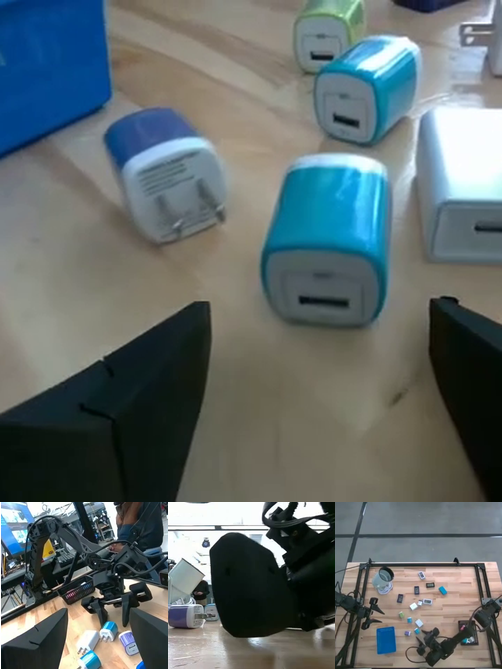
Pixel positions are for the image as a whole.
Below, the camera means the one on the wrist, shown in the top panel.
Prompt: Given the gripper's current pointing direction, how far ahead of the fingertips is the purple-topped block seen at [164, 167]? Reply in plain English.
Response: For the fingertips to be even with the purple-topped block seen at [164, 167], the arm must advance 33 mm.

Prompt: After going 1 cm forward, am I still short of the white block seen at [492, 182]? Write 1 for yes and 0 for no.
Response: 1

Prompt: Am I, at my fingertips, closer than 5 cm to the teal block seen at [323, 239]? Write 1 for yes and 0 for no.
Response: 1

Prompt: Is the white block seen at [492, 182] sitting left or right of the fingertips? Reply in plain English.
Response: To bring the tool in line with the white block seen at [492, 182], nudge it right.

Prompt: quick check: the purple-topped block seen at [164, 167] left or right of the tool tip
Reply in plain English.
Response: The purple-topped block seen at [164, 167] lies to the gripper's left.

